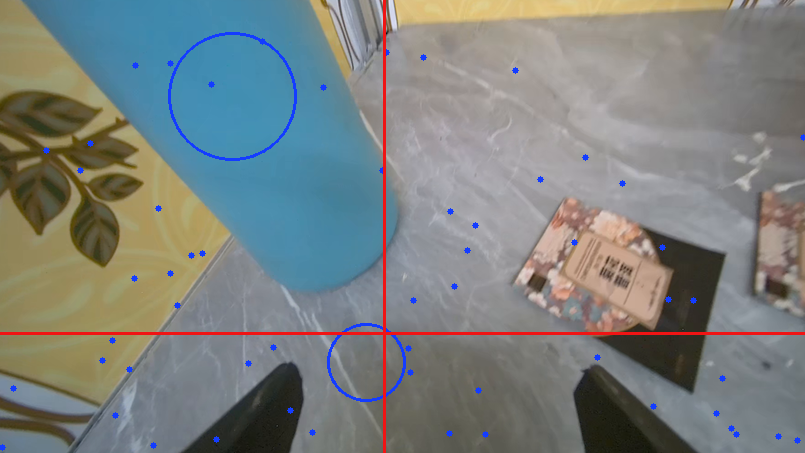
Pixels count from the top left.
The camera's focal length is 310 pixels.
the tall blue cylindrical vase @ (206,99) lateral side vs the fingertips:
left
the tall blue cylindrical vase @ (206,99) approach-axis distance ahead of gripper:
5 centimetres
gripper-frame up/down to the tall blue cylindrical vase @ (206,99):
up 7 centimetres
